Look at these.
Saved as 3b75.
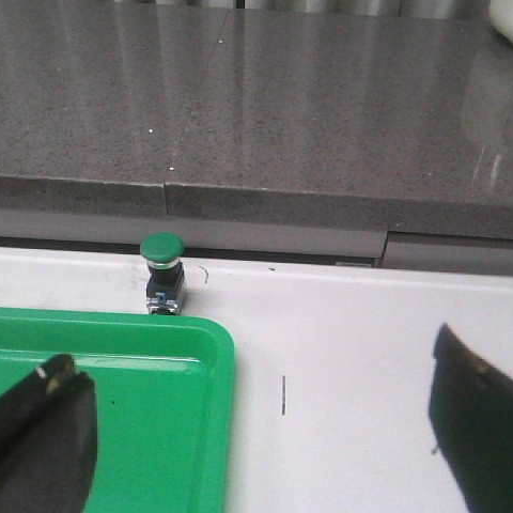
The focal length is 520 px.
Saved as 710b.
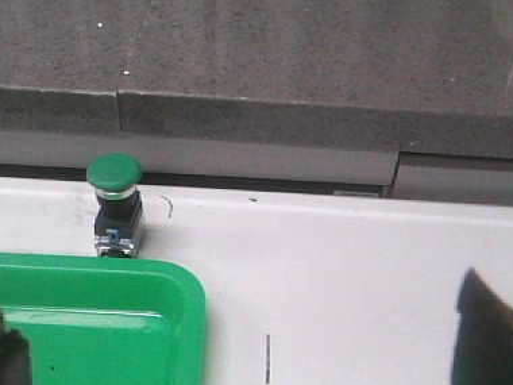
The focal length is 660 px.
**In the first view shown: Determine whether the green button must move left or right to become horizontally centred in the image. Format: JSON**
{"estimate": "right"}

